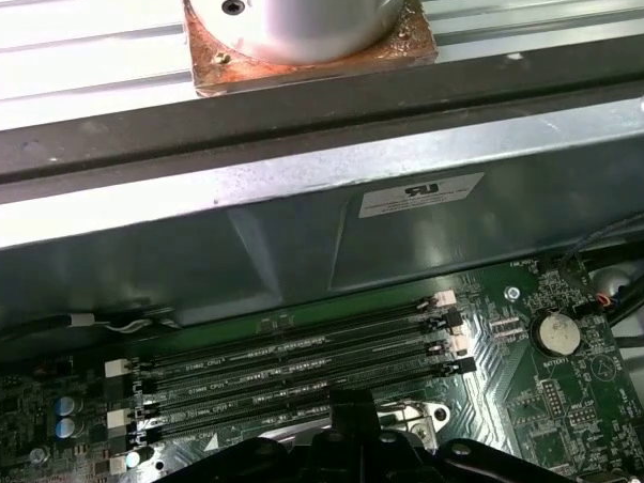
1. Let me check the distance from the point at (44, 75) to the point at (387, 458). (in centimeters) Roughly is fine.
~30 cm.
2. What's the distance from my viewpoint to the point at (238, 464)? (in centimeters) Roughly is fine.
~10 cm.
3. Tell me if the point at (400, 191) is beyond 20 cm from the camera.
No.
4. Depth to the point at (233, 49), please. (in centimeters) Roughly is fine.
~27 cm.
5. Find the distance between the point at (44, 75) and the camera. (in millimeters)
~267 mm.
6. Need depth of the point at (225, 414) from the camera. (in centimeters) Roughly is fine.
~19 cm.
